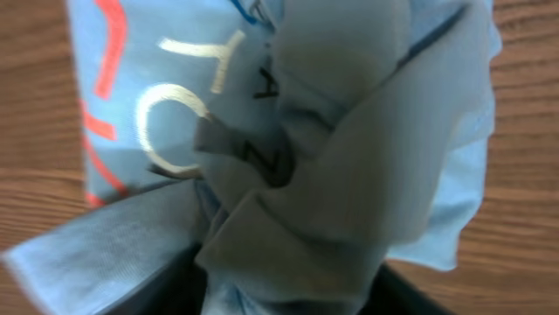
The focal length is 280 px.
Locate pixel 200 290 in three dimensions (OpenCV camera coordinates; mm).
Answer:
(-20, 35, 74)

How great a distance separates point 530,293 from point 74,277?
0.249 m

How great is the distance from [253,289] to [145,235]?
0.061m

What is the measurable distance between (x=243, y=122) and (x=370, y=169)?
0.055 meters

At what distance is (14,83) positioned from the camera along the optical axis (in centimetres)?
17.6

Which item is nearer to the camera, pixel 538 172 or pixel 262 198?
pixel 262 198

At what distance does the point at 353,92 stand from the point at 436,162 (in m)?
0.029

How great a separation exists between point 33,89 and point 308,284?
0.675 feet

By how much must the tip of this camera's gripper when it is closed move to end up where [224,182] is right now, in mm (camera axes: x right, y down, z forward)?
(-18, -26, 2)

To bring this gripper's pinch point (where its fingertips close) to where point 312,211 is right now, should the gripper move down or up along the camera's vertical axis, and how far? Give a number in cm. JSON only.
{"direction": "up", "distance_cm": 2.1}

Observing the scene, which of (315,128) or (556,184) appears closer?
(315,128)

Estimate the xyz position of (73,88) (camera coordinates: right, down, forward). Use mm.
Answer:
(-124, -41, 172)

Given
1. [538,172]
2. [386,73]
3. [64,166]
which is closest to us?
[386,73]

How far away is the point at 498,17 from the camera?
0.440ft

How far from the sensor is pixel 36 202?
0.657 feet

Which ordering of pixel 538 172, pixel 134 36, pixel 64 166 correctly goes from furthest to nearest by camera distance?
pixel 64 166, pixel 538 172, pixel 134 36

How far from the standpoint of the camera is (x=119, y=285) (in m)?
0.112

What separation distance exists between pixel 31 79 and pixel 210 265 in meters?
0.184

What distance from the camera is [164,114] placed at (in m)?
0.113

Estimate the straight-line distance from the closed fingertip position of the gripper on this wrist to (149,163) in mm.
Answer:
67

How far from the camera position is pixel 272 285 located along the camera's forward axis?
0.069 m

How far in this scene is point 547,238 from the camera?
0.161 meters

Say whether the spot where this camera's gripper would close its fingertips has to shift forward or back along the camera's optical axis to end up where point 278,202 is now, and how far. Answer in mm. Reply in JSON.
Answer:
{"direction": "back", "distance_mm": 17}

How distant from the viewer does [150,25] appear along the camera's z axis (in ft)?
0.367

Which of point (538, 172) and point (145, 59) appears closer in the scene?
point (145, 59)

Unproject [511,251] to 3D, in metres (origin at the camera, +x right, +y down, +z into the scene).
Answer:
(0.139, 0.056, 0.166)

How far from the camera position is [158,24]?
0.112 metres
